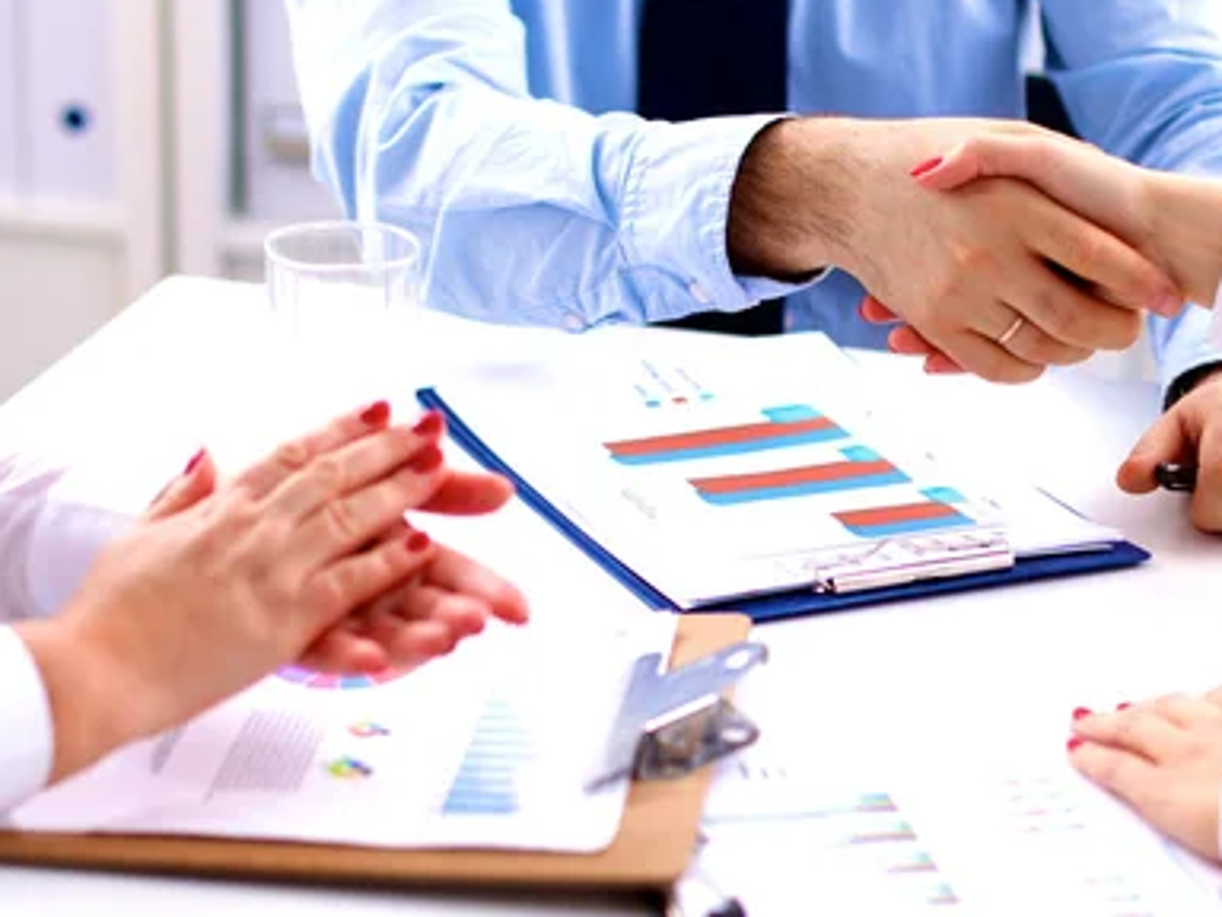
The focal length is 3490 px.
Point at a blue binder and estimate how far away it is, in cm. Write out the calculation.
Position in the image: (774, 600)
Endpoints: (418, 396), (1150, 555)
Span in pixels = √((1150 - 418)² + (555 - 396)²) = 749 px
Physical span ≈ 31.8 cm
Depth = focal length · physical span / span in pixels = 3490 · 31.8 / 749 = 148.2 cm
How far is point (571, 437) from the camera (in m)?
1.58
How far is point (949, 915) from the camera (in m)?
1.16
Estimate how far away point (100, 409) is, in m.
1.64
